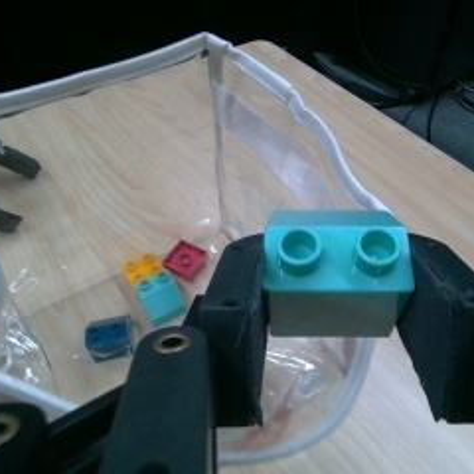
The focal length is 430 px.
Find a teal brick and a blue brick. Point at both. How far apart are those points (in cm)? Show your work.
Teal brick: pixel (338, 283), depth ≈ 8.8 cm
Blue brick: pixel (109, 342), depth ≈ 33.1 cm
Difference in the image plane ≈ 16.9 cm
Depth difference = 33.1 − 8.8 = 24.3 cm
Straight-line distance = √(difference in the image plane² + depth difference²) = √(16.9² + 24.3²) = 29.6 cm
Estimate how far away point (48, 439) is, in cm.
5.5
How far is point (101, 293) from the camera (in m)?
0.389
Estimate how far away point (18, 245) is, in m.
0.417
